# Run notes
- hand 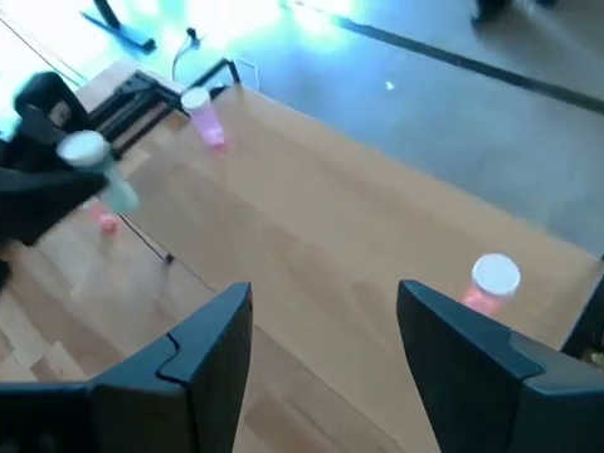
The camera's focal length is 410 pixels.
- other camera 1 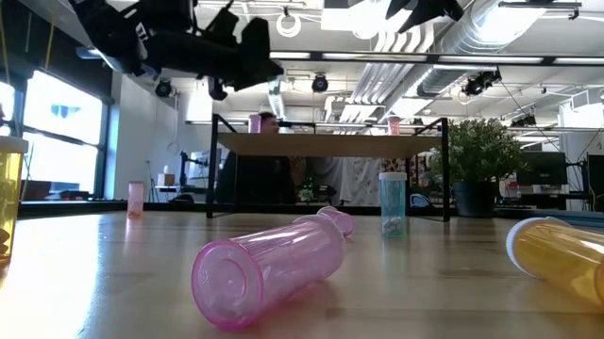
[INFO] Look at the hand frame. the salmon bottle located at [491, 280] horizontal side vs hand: Right.
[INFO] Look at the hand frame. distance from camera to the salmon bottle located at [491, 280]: 246 millimeters.
